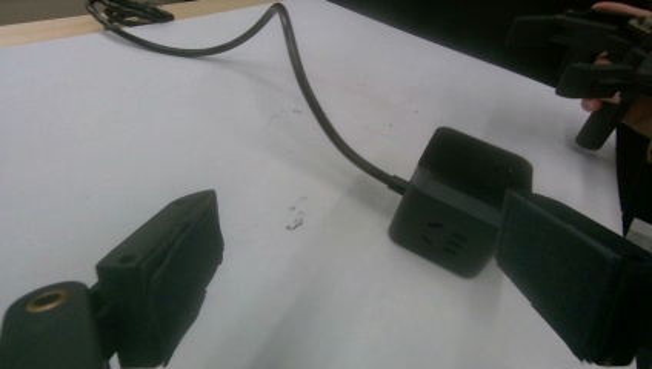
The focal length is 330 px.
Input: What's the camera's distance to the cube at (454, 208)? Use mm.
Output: 173 mm.
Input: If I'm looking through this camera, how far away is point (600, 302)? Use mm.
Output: 65 mm.
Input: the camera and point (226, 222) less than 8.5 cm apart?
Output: No.
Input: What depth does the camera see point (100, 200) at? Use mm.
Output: 193 mm.
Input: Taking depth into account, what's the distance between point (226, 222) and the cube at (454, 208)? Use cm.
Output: 12.9 cm.
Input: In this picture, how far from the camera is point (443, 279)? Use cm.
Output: 19.6 cm.
